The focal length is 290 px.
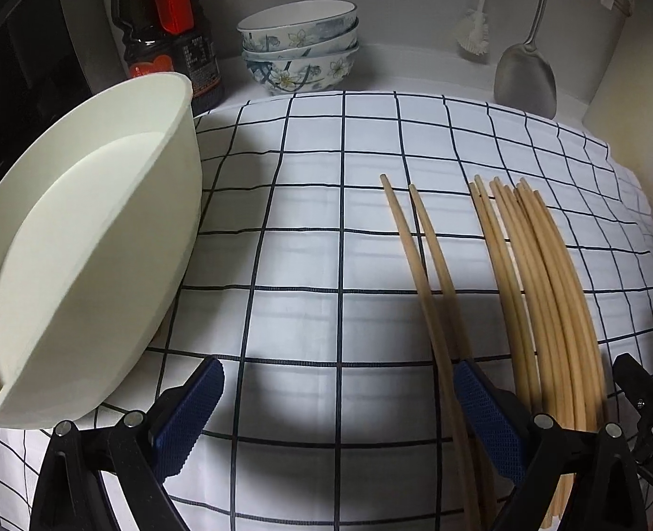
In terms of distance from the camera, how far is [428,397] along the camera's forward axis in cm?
11.9

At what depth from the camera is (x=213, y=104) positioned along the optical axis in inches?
10.68

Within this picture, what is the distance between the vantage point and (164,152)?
0.096m

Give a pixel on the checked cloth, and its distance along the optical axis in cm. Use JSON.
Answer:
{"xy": [302, 256], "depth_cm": 16.1}

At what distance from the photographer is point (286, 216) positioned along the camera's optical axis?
0.581 ft

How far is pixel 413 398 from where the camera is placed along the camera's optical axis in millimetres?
120

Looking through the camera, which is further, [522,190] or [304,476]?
[522,190]

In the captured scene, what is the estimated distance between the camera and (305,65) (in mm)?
209

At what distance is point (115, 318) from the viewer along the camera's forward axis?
9.1 cm

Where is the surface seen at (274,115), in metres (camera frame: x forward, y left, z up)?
(0.225, 0.047, 0.132)

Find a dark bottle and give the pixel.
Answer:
(166, 31)

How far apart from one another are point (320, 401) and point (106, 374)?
102 millimetres

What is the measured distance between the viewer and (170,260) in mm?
123

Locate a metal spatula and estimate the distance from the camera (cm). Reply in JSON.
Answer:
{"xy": [525, 80], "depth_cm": 20.8}

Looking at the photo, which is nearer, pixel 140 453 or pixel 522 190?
pixel 140 453

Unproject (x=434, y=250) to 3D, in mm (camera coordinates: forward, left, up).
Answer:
(160, -63, 9)

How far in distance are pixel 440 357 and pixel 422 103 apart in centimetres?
21.7

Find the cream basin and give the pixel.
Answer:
[86,256]

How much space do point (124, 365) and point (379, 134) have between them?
23.4cm

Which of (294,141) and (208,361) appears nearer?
(208,361)

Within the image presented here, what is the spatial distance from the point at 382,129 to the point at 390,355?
0.178 metres
